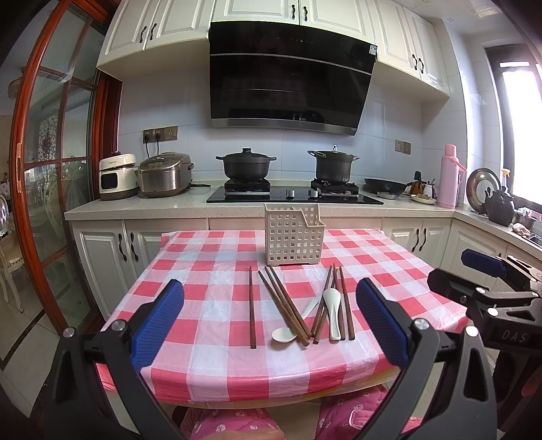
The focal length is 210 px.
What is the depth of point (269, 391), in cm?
21.8
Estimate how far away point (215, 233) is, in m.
0.745
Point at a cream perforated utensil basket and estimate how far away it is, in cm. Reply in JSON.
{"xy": [294, 228], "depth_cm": 49.3}
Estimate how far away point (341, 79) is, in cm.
90.9
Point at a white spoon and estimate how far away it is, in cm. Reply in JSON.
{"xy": [332, 295], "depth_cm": 37.2}
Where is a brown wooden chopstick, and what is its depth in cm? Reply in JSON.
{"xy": [292, 323], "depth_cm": 31.1}
